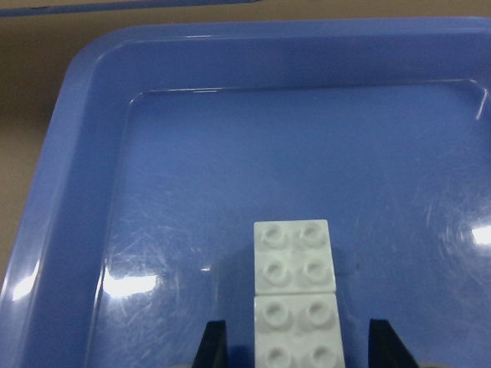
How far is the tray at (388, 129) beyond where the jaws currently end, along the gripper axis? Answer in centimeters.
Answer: 7.2 centimeters.
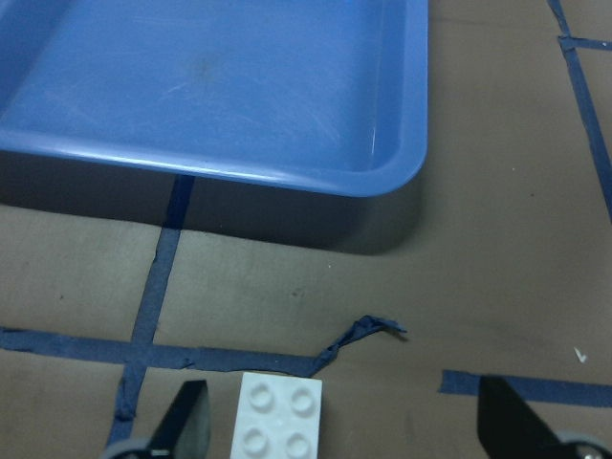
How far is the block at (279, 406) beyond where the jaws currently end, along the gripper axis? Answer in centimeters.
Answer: 1.1 centimeters.
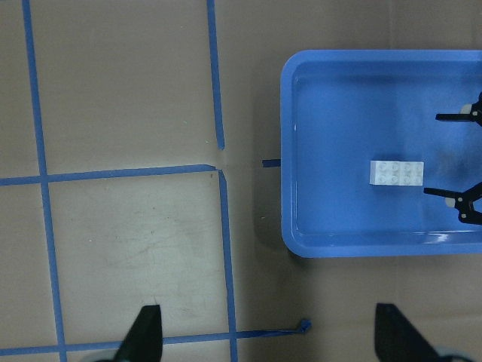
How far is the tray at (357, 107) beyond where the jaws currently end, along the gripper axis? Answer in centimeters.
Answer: 33.0 centimeters.
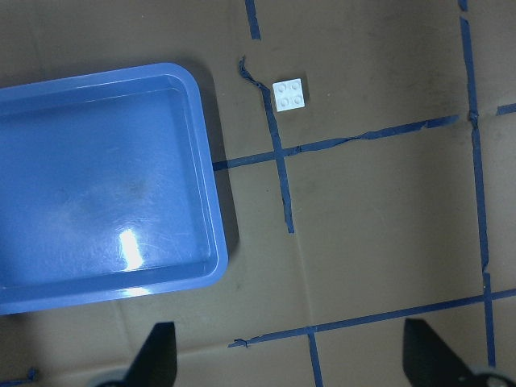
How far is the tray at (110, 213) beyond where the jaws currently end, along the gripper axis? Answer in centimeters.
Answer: 31.4 centimeters.
